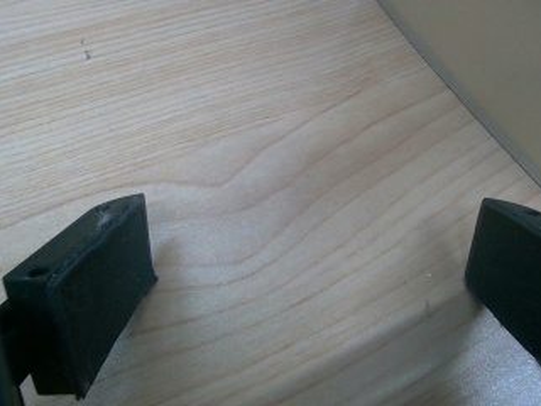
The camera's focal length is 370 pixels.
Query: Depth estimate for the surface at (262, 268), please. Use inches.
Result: 3.9 inches from the camera.
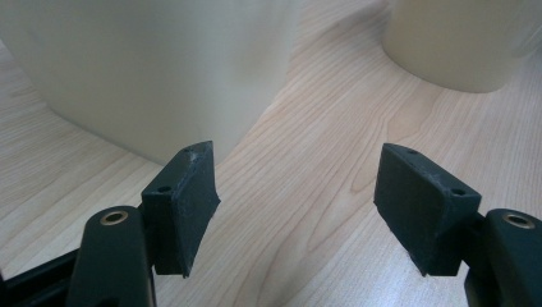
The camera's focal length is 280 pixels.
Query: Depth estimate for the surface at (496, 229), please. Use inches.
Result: 2.4 inches from the camera.
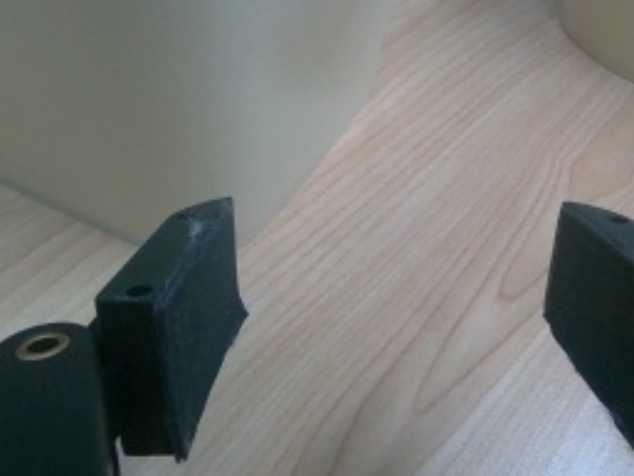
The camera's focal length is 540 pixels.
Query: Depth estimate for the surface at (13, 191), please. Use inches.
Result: 7.4 inches from the camera.
